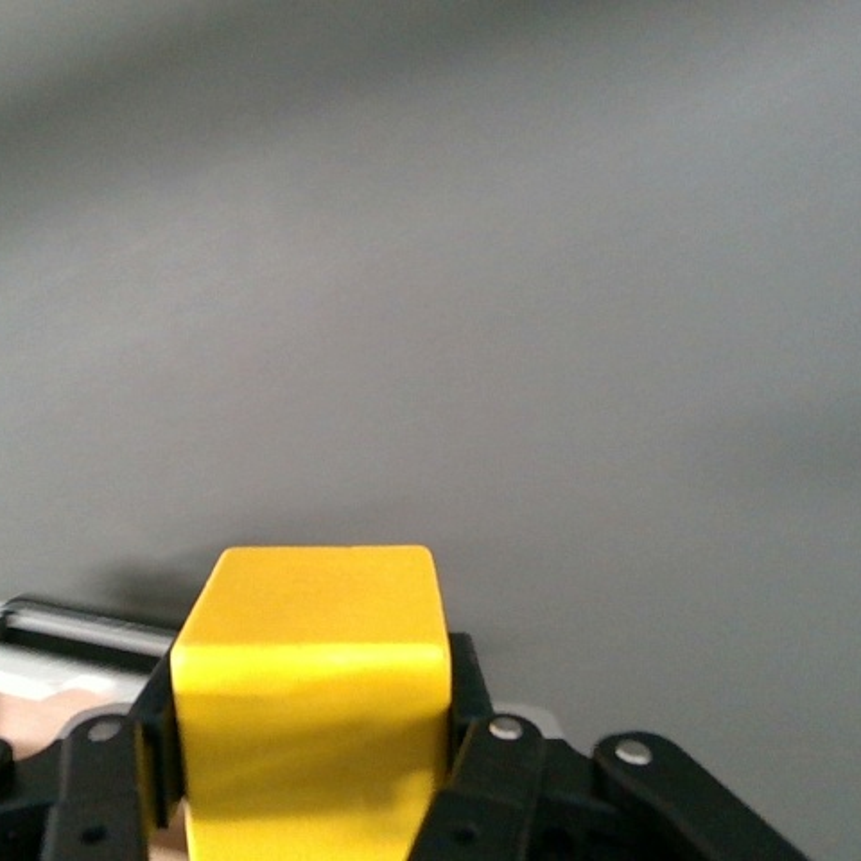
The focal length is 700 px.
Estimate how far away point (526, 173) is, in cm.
47.4
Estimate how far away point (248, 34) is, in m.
0.488
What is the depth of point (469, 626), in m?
0.568
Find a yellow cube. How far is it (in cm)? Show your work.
Pixel: (311, 653)
Endpoints: (176, 704), (449, 704)
Size in pixels = 449 - 176 = 273 px
True size: about 4.9 cm
Depth = focal length * true size / size in pixels = 700 * 4.9 / 273 = 12.6 cm
